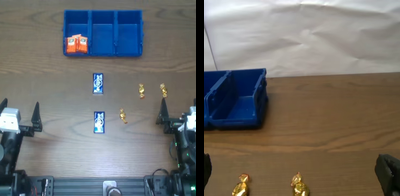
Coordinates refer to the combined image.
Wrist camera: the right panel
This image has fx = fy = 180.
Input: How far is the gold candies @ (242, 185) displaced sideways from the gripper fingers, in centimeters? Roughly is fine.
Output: 8 left
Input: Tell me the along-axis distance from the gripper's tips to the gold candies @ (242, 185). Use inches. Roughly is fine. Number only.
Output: 3
